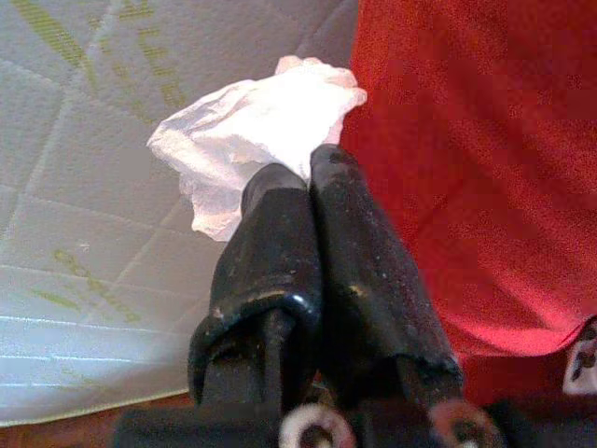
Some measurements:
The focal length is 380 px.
### What is the range offset of the surface at 138,276 behind the surface at 171,39? Measure in metres. Leave out the unit.
0.17

### Please tell me the depth of the surface at 50,384 as seen from the camera. Measure in metres. Leave out the unit.
0.56

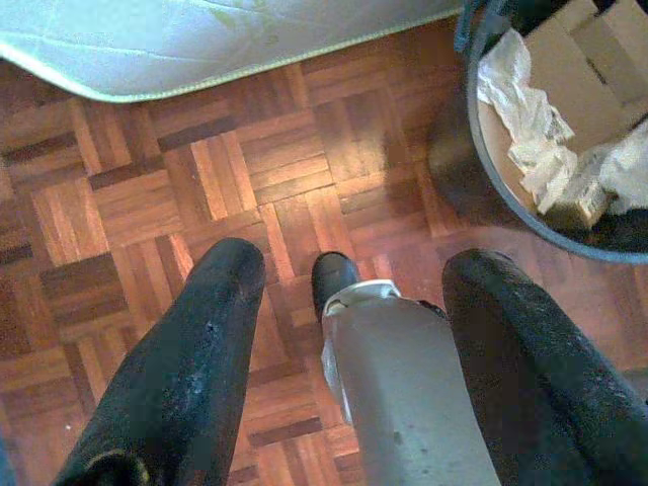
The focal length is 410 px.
### What is the range offset of the parquet floor seen at 204,182 behind the surface at 176,356? Measure in metres. Leave out the unit.
0.57

### Please tell me the depth of the surface at 492,442 as seen from the camera. Measure in metres. Leave out the unit.
0.08

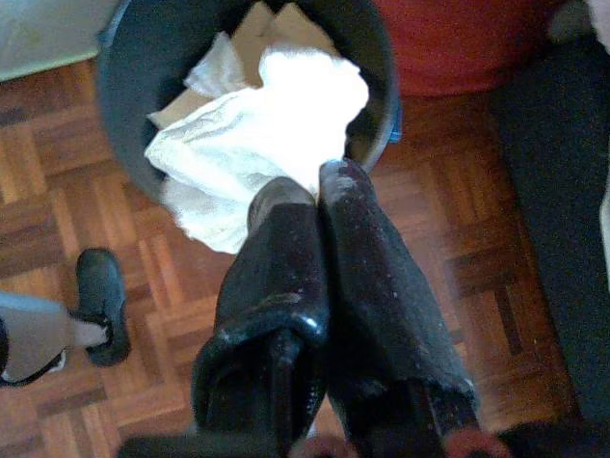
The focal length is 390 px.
### Please tell me the depth of the dark round bin seen at 118,66 as seen from the camera. Measure in metres. Leave out the unit.
0.39

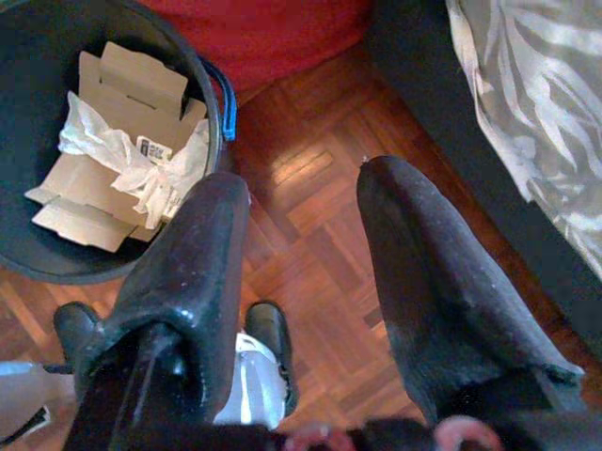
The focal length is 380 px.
### Please tell me the depth of the surface at 284,264 as seen from the camera. Measure in metres. Leave out the unit.
0.66

